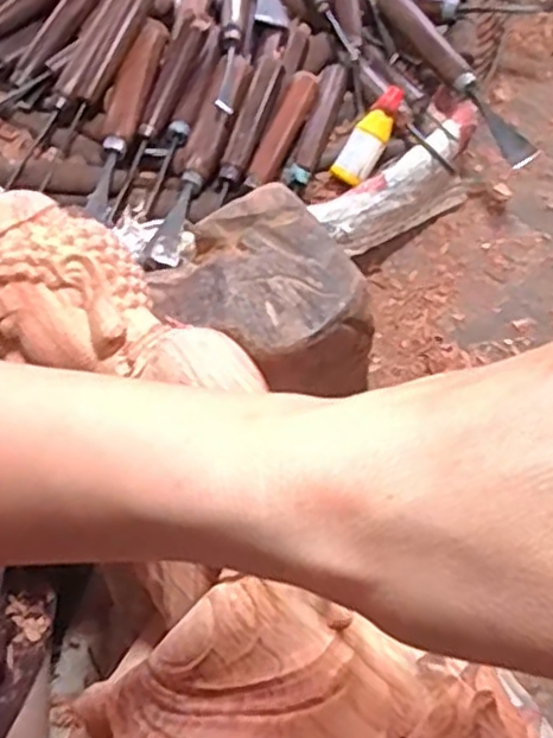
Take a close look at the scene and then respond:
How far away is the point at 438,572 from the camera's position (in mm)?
131

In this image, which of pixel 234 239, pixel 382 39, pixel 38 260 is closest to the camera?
pixel 38 260

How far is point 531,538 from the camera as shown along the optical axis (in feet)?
0.402

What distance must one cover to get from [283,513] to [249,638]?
12.3cm

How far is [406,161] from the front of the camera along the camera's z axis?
51.3cm

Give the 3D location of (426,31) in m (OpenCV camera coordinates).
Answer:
(0.110, -0.248, 0.551)

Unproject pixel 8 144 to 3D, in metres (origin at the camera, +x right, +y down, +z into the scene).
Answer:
(-0.205, -0.172, 0.576)

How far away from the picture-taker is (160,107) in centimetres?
53.6

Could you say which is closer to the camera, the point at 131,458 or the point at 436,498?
the point at 436,498

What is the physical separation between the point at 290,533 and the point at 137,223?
15.47 inches

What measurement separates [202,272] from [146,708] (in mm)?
208

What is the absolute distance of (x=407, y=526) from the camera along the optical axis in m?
0.135

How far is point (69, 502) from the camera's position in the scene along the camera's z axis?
16.2 cm

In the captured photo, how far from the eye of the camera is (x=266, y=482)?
0.489 feet

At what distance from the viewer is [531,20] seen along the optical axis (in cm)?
63.4

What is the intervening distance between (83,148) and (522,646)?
0.522m

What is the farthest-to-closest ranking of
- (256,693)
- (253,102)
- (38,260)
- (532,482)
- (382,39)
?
(382,39) > (253,102) > (38,260) > (256,693) > (532,482)

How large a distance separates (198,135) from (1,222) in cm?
23.1

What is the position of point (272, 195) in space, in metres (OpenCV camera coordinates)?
(-0.002, -0.092, 0.400)

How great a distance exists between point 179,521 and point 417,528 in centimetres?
4.8

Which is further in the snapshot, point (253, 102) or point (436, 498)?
point (253, 102)

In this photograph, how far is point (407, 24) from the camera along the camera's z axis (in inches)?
21.94

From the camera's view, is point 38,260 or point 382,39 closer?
point 38,260
